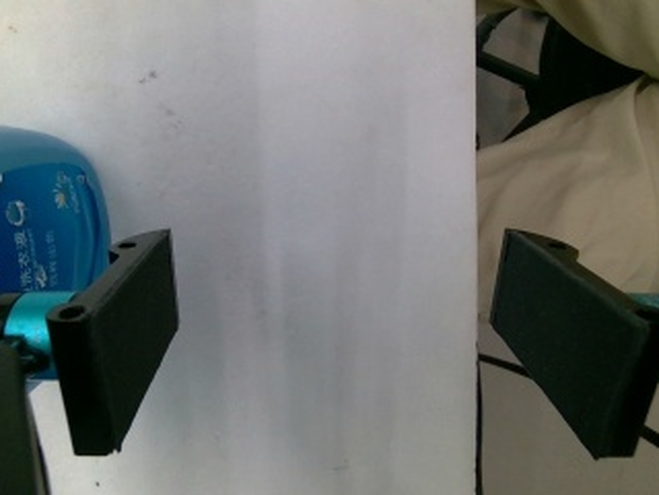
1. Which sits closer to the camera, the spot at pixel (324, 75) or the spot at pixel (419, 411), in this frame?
Out of the spot at pixel (324, 75) and the spot at pixel (419, 411), closest to the camera is the spot at pixel (324, 75).
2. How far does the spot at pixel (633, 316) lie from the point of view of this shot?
The distance between the lens and the spot at pixel (633, 316) is 7.2 cm.
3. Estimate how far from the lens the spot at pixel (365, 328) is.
The distance between the lens and the spot at pixel (365, 328) is 19.1 cm.
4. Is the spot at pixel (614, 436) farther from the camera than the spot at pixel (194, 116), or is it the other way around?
Of the spot at pixel (614, 436) and the spot at pixel (194, 116), the camera is farther from the spot at pixel (194, 116).
